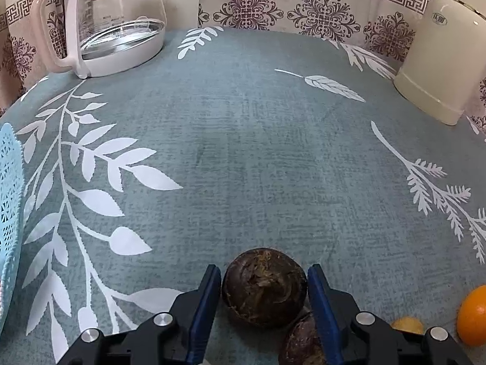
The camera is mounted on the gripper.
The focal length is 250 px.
Input: Depth estimate for the dark brown wrinkled fruit located at (263,287), please. Reply in plain English.
Output: In this image, the depth of the dark brown wrinkled fruit located at (263,287) is roughly 105 millimeters.
Input: Let's figure out how wide the dark brown wrinkled fruit located at (263,287) is. Reply in plain English.
Output: Measured across, the dark brown wrinkled fruit located at (263,287) comes to 38 millimeters.
